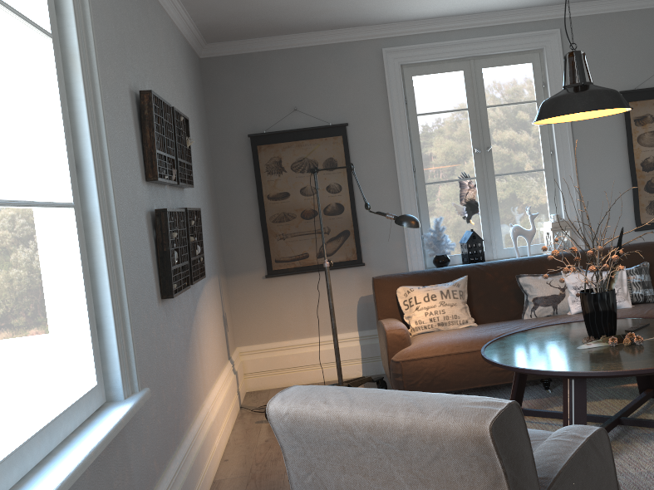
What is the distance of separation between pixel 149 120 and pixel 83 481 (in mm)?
1748

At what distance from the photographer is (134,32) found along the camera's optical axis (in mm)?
3501

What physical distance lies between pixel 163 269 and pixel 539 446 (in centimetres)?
186

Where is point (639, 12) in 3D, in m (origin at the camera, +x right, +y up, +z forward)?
(2.52, 1.87, 5.82)

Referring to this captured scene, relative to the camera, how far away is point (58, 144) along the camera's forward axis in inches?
99.7

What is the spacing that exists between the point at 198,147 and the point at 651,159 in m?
3.58

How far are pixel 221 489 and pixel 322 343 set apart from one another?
7.16 feet

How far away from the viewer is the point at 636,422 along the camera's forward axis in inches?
147

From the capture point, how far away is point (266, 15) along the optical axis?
509 cm

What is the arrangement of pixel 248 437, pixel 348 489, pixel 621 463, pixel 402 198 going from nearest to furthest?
pixel 348 489 → pixel 621 463 → pixel 248 437 → pixel 402 198

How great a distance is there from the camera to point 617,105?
3542 millimetres

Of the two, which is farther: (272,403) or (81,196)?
(81,196)

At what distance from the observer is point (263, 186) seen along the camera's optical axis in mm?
5788

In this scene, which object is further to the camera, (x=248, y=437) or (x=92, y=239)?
(x=248, y=437)

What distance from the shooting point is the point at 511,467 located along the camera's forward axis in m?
1.86

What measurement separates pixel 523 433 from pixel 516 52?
4.57 metres

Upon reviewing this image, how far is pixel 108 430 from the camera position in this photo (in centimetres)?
221

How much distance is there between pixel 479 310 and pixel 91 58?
344cm

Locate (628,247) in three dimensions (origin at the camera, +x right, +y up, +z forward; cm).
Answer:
(221, -2, 533)

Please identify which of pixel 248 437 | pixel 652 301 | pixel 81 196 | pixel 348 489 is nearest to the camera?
pixel 348 489

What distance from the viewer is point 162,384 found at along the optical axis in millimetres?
3231

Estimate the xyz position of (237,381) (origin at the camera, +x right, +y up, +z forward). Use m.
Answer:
(-0.65, -0.99, 5.38)
